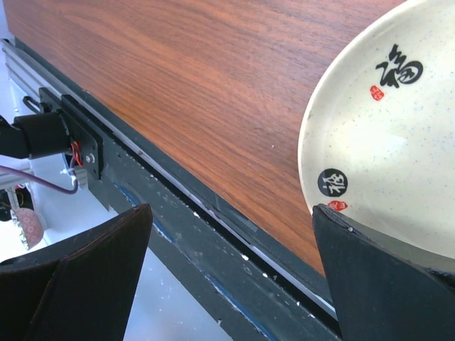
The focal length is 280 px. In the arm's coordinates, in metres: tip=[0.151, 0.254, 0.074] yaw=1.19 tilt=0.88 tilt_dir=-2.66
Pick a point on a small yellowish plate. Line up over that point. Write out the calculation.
Small yellowish plate: pixel (387, 135)
Going straight down, the gripper lands at: (292, 177)
Error right in the picture ≈ 0.056 m
Error up in the picture ≈ 0.038 m
Picture right, in the arm's axes = (cos(yaw), sin(yaw)) = (cos(1.19), sin(1.19)) = (0.372, 0.928)
Picture up, in the arm's axes = (-sin(yaw), cos(yaw)) = (-0.928, 0.372)
Move = error right * picture right + error up * picture up = 0.056 * (0.372, 0.928) + 0.038 * (-0.928, 0.372) = (-0.014, 0.066) m
Target = tip + move = (0.151, 0.254) + (-0.014, 0.066) = (0.137, 0.320) m
Distance to move = sqrt((-0.014)^2 + 0.066^2) = 0.067 m
Lined up before moving (within 0.02 m)? 0.067 >= 0.02, so no
